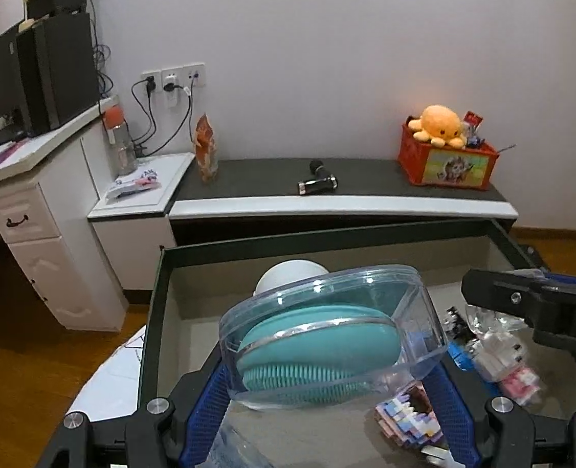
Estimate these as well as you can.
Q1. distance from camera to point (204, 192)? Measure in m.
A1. 0.998 meters or so.

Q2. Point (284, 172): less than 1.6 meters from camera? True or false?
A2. True.

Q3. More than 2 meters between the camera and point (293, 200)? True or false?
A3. False.

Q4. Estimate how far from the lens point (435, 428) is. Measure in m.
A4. Roughly 0.135 meters.

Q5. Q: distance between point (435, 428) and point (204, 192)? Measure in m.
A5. About 0.964 meters apart.

